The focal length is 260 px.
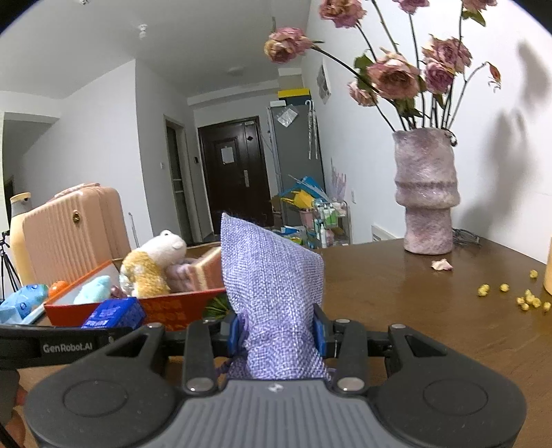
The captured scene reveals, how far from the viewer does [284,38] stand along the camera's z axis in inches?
10.52

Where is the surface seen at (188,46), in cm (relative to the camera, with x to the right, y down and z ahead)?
(-103.5, -236.6, 216.7)

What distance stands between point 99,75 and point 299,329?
145.10 inches

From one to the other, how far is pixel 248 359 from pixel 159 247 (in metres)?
0.350

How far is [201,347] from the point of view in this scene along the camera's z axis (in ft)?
0.246

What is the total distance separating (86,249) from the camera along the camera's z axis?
1.480 ft

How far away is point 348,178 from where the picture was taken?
184.6cm

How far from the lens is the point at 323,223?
1999mm

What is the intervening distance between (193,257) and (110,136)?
288.1cm

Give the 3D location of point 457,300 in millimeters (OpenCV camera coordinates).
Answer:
(236, 68, 270)

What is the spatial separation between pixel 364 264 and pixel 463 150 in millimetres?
436

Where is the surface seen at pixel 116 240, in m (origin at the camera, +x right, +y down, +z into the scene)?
(-0.383, -0.020, 0.530)

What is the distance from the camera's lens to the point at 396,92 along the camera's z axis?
274 millimetres

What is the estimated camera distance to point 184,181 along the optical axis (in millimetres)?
3873

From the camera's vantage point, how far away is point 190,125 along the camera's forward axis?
4065mm

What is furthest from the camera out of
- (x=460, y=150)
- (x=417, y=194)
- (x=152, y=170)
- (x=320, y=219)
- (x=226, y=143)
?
(x=226, y=143)

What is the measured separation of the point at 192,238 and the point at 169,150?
4.790ft

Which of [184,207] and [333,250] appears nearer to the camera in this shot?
[333,250]

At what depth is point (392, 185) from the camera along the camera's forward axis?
106.5 cm

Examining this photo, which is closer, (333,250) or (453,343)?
(453,343)

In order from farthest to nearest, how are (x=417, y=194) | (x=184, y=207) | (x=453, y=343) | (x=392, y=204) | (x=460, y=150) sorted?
(x=184, y=207) > (x=392, y=204) > (x=460, y=150) > (x=417, y=194) > (x=453, y=343)

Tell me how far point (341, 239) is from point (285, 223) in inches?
45.72

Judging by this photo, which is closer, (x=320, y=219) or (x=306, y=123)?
(x=320, y=219)
